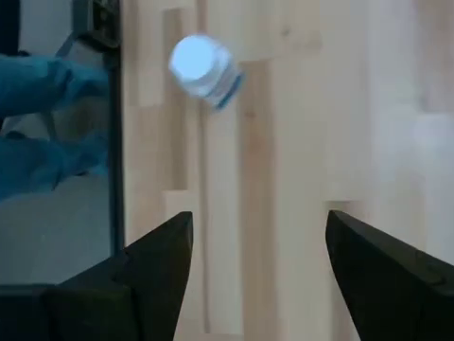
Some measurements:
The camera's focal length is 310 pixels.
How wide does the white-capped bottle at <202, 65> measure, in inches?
I'd put it at 2.1 inches.
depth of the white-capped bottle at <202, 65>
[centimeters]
25.7 centimeters, roughly.
